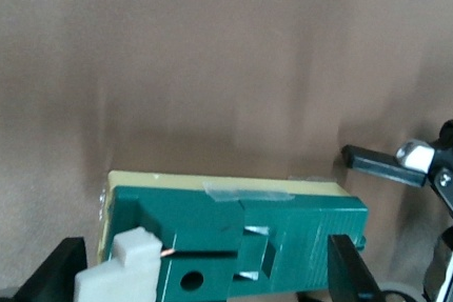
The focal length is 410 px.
### What lateral offset separates the switch near (x=255, y=245) from the gripper's fingertips? [cm] Answer in a sentence.
The side offset from the fingertips to the switch near (x=255, y=245) works out to 2.0 cm to the right.

### How much distance separates the camera from the switch near (x=255, y=245)? [cm] Answer in a sentence.
The range from the camera to the switch near (x=255, y=245) is 17.4 cm.

### How far above or below the gripper's pointing line is the switch near (x=255, y=245) in the wrist camera image? [cm] Answer in a sentence.
The end-effector-frame vertical offset from the gripper line to the switch near (x=255, y=245) comes out to 0.6 cm down.

